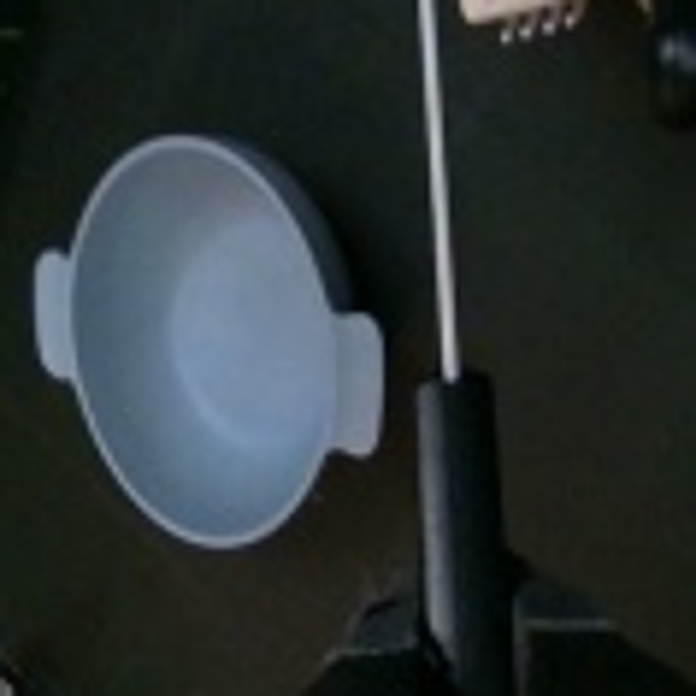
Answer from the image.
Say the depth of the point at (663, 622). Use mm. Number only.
363
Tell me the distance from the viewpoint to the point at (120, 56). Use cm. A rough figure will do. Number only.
44
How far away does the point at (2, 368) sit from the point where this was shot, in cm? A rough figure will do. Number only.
50
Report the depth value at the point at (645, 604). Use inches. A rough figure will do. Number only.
14
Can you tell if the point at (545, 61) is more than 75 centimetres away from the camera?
no
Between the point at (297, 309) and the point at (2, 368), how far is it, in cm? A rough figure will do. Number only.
19
